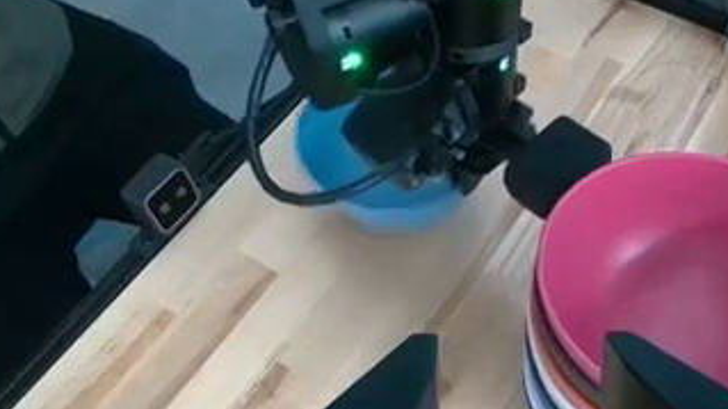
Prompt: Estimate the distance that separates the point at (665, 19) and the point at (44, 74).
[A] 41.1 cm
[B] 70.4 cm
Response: B

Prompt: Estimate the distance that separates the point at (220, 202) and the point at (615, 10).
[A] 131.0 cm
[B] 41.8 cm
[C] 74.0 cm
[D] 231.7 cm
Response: B

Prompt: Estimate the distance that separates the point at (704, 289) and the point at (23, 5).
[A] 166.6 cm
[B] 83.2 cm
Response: B

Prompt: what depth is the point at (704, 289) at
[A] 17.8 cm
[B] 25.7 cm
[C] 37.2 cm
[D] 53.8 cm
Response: C

